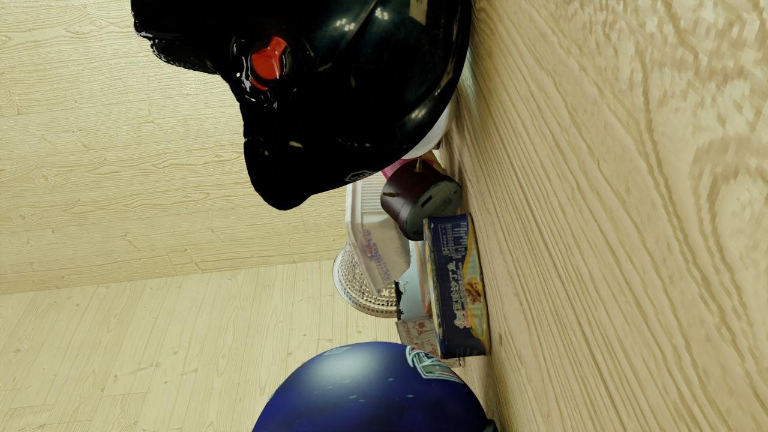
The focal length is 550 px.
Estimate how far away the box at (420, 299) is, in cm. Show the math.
Edges: (410, 241), (451, 368)
Real size ≈ 19.2 cm
Size in pixels = sqrt((451 - 410)^2 + (368 - 241)^2) = 133 px
Distance = focal length * real size / size in pixels = 550 * 19.2 / 133 = 79.4 cm
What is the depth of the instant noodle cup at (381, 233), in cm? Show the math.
Edges: (355, 181), (393, 281)
Real size ≈ 14.4 cm
Size in pixels = sqrt((393 - 355)^2 + (281 - 181)^2) = 107 px
Distance = focal length * real size / size in pixels = 550 * 14.4 / 107 = 74.0 cm
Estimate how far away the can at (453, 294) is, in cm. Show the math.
Edges: (447, 216), (465, 357)
Real size ≈ 14.5 cm
Size in pixels = sqrt((465 - 447)^2 + (357 - 216)^2) = 142 px
Distance = focal length * real size / size in pixels = 550 * 14.5 / 142 = 56.2 cm
